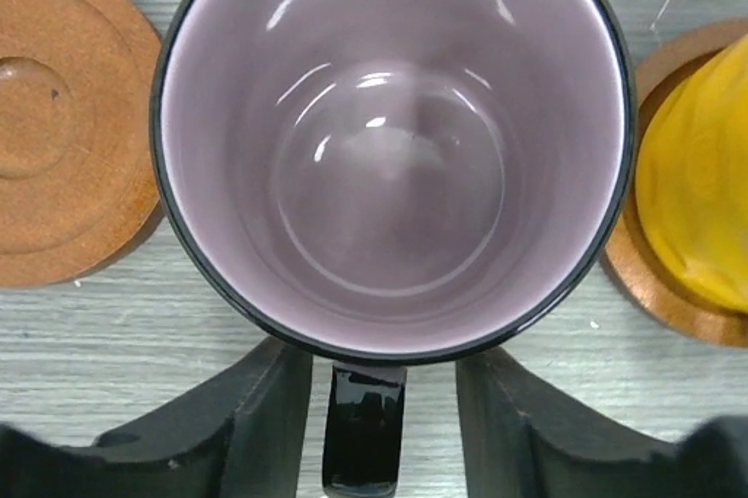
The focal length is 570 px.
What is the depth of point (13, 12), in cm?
18.5
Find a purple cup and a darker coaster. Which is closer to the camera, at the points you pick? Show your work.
Purple cup: at (394, 107), depth ≈ 14.4 cm
Darker coaster: at (41, 192), depth ≈ 18.6 cm
Comparison: 14.4 < 18.6
Closer to the camera: purple cup
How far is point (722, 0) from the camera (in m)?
0.197
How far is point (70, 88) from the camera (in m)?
0.186
